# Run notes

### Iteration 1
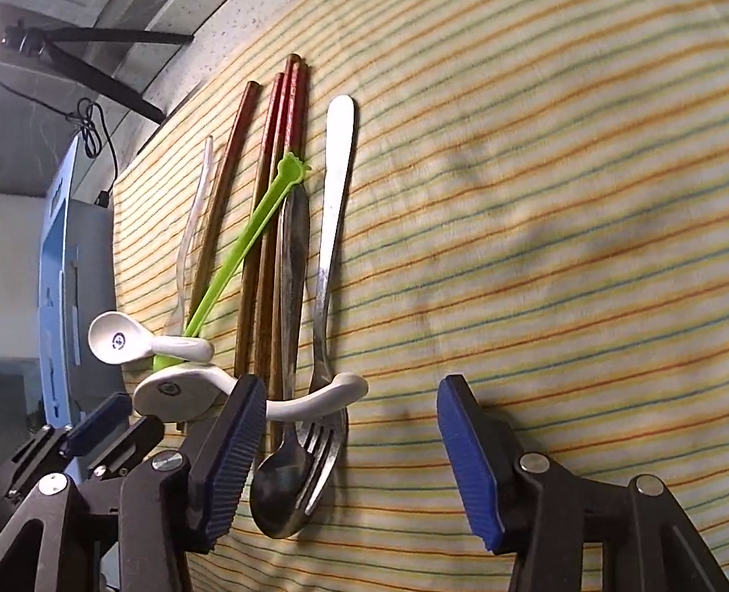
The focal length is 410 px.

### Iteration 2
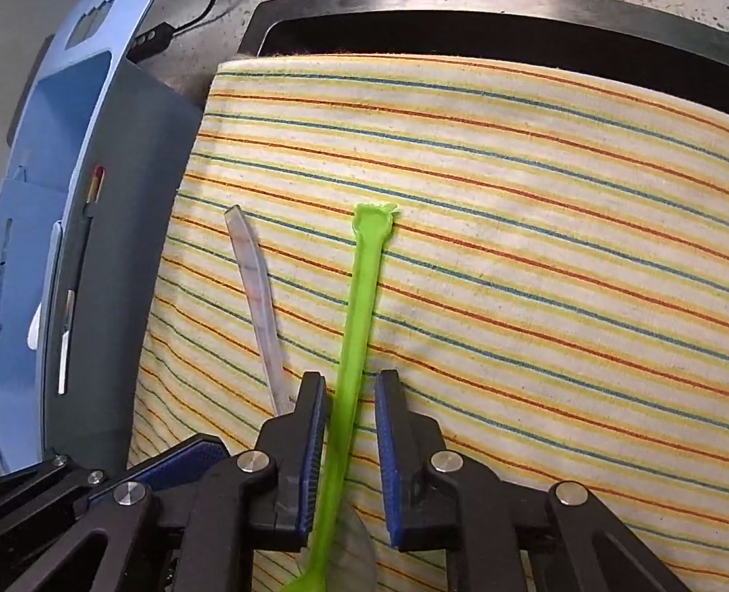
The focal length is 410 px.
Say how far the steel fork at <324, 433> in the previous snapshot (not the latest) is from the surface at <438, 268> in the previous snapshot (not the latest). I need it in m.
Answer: ~0.085 m.
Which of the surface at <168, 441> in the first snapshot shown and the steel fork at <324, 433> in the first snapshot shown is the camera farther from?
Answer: The surface at <168, 441> in the first snapshot shown.
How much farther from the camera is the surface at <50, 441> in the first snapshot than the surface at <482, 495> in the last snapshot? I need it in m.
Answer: 0.119 m.
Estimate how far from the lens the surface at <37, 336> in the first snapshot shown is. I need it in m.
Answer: ~0.499 m.
